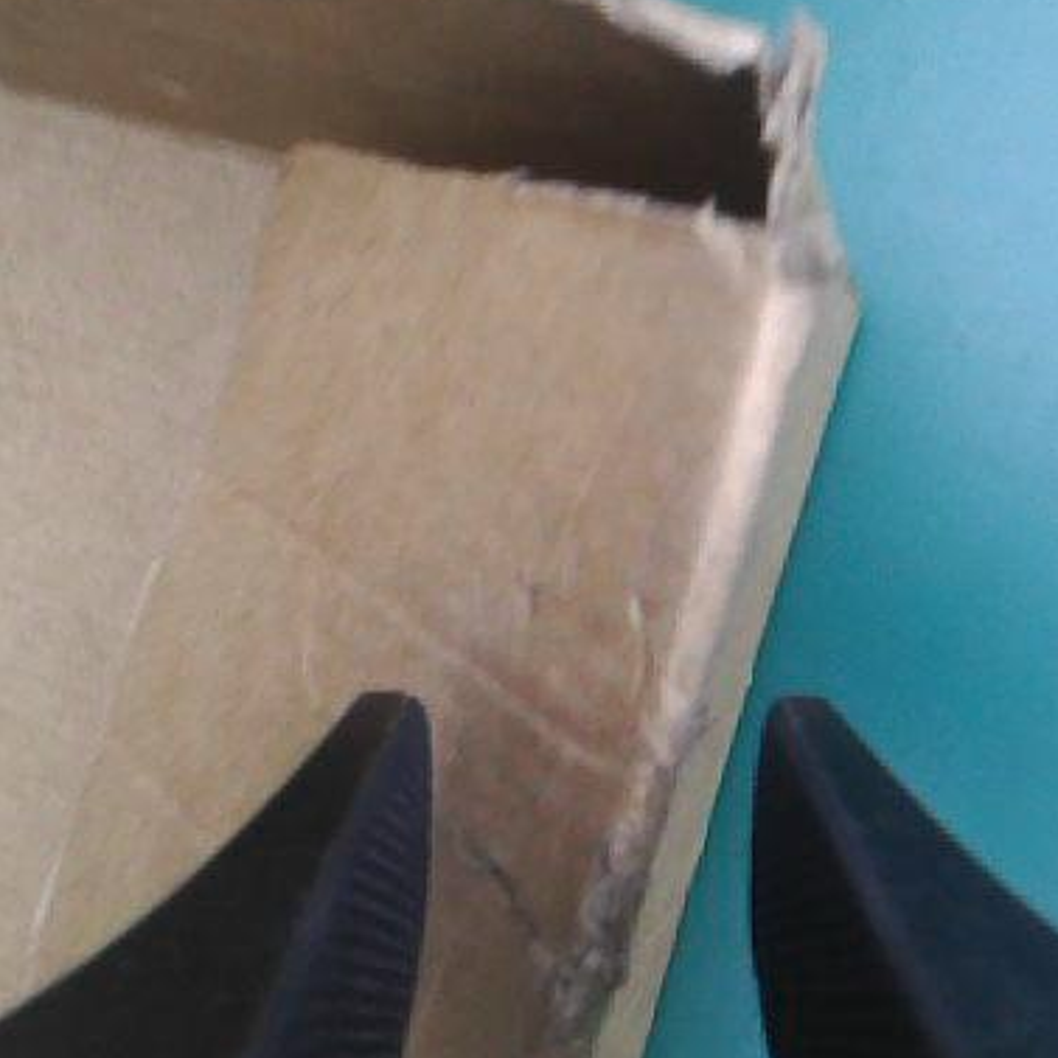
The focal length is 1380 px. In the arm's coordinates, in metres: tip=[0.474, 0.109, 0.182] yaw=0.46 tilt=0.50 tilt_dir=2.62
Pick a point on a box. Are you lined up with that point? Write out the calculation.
Box: at (82, 517)
Spot straight below the gripper: (590, 795)
Gap right in the image ≈ -0.107 m
Gap up in the image ≈ 0.021 m
Image right, in the arm's axes = (cos(yaw), sin(yaw)) = (cos(0.46), sin(0.46)) = (0.896, 0.444)
Image up, in the arm's axes = (-sin(yaw), cos(yaw)) = (-0.444, 0.896)
Move = gap right · image right + gap up · image up = -0.107 · (0.896, 0.444) + 0.021 · (-0.444, 0.896) = (-0.105, -0.029) m
Target = tip + move = (0.474, 0.109) + (-0.105, -0.029) = (0.369, 0.080) m
Length of the move = √((-0.105)² + (-0.029)²) = 0.109 m
Lined up (within 0.02 m)? 0.109 ≥ 0.02, so no
